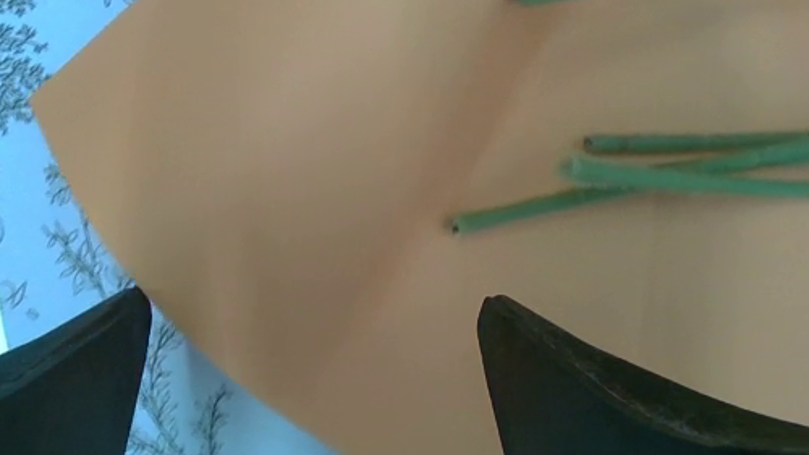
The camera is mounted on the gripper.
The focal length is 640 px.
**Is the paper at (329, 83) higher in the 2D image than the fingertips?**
Yes

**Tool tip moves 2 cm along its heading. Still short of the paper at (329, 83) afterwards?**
Yes

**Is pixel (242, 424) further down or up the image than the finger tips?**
Down

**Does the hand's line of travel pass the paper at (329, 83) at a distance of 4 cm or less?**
Yes

